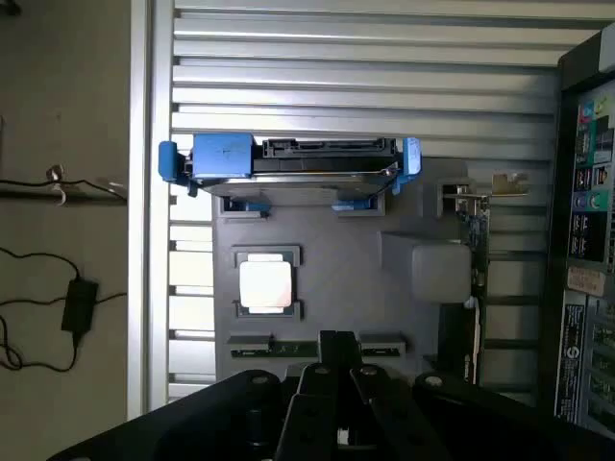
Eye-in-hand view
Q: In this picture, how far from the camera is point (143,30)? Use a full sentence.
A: The range from the camera to point (143,30) is 32.5 cm.
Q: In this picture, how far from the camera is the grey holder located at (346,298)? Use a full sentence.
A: The range from the camera to the grey holder located at (346,298) is 32.2 cm.
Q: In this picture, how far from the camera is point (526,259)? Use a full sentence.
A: The range from the camera to point (526,259) is 32.7 cm.
